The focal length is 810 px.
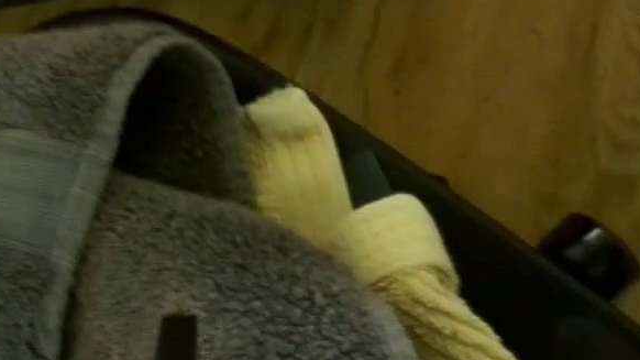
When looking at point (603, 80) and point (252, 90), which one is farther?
point (603, 80)

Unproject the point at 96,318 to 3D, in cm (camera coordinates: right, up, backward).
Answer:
(-7.0, -4.3, -24.4)

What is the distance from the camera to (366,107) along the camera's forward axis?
900 millimetres

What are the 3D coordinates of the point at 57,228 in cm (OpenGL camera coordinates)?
(-8.3, -1.5, -24.8)

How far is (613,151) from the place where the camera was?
2.893 feet

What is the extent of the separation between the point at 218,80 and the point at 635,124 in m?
0.698

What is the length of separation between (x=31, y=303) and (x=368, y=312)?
0.111m

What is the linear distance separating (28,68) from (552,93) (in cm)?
71.5

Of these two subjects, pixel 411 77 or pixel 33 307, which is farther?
pixel 411 77

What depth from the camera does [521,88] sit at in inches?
35.33

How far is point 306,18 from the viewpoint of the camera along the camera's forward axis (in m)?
0.926

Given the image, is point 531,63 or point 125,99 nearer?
point 125,99

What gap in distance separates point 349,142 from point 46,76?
0.372ft

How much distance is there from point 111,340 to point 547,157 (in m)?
0.712

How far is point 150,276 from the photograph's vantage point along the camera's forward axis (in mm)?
240

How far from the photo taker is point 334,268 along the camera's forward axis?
0.220m

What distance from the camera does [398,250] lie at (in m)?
0.256

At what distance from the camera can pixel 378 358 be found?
0.658 ft

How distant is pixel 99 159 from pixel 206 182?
1.62 inches

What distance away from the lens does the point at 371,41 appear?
0.916 meters

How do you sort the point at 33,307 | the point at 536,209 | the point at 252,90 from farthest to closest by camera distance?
the point at 536,209, the point at 252,90, the point at 33,307

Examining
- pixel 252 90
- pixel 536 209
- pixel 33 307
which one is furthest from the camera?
pixel 536 209

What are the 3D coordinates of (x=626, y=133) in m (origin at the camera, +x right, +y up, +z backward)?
(0.314, 0.045, -0.885)
